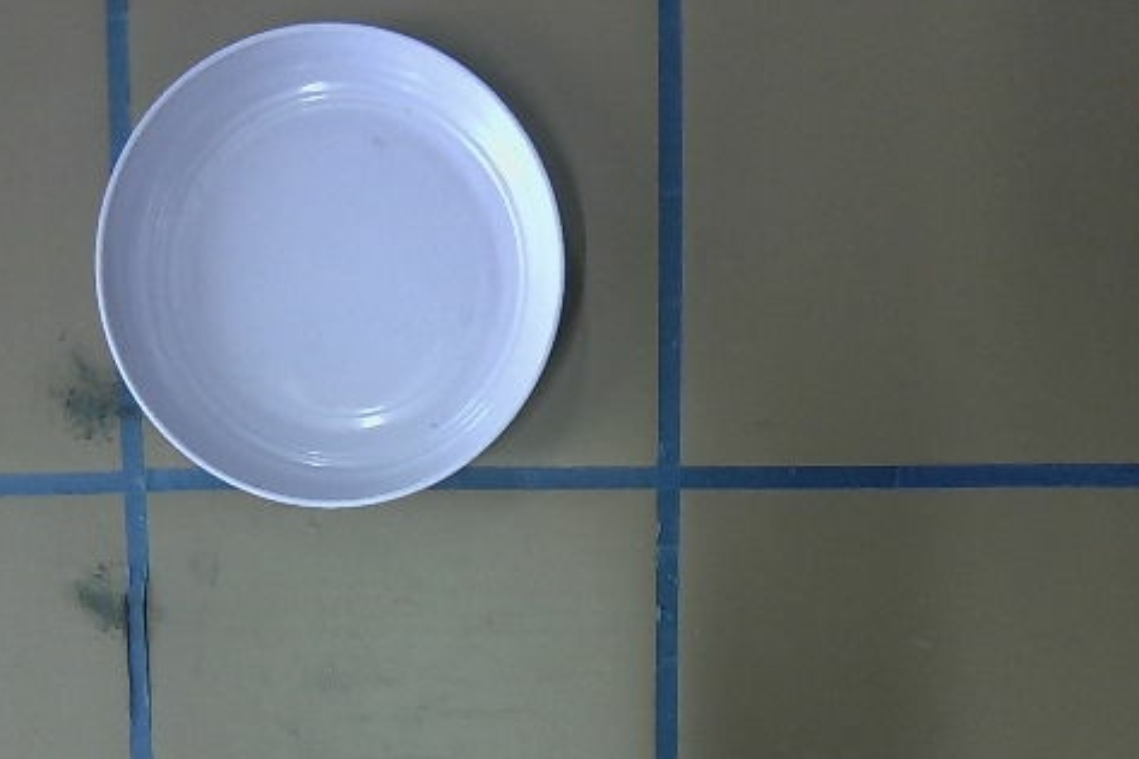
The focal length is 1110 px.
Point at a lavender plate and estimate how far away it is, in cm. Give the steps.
Position in the image: (332, 260)
Endpoints: (330, 25), (330, 508)
Size in the image = 508 − 25 = 483 px
Actual size ≈ 20.0 cm
Distance from the camera = focal length × actual size ÷ size in the image = 1110 × 20.0 ÷ 483 = 46.0 cm
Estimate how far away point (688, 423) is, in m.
0.485
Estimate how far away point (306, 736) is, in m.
0.509
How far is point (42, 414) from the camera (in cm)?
50.5
